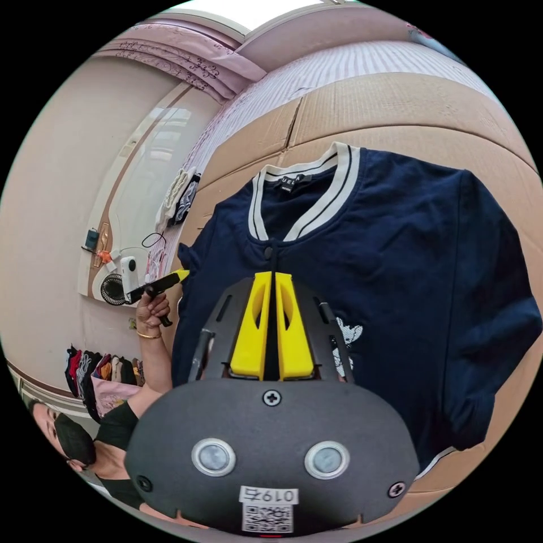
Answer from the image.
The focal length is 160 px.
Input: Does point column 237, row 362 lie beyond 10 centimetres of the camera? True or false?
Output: False
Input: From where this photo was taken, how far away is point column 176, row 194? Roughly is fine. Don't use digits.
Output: Sixty-five centimetres
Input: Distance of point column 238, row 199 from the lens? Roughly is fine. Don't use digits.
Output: Thirty-five centimetres
